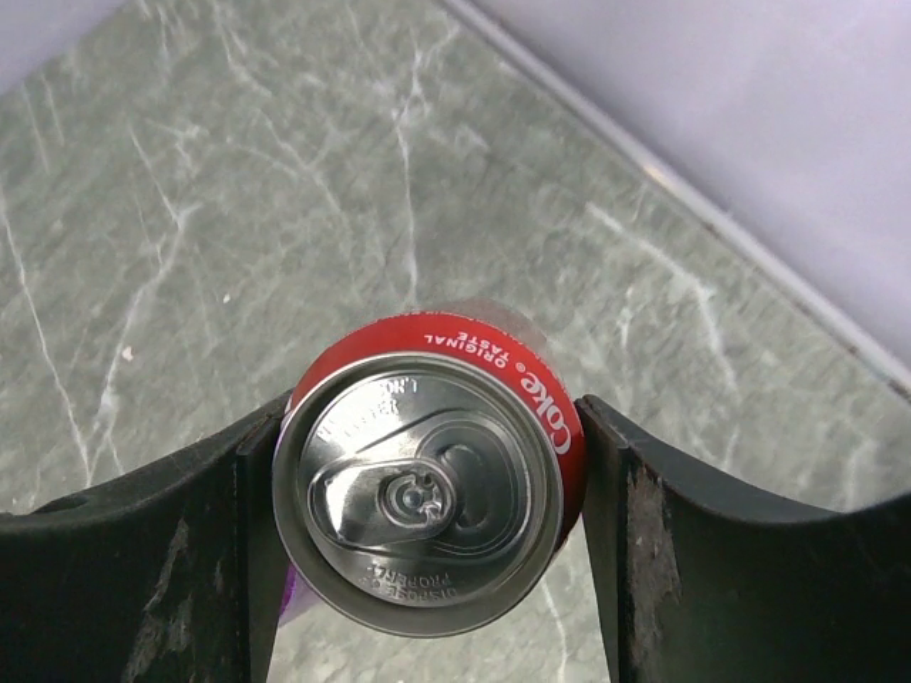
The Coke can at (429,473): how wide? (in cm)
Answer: around 6.4 centimeters
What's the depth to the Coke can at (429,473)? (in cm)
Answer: around 10.9 centimeters
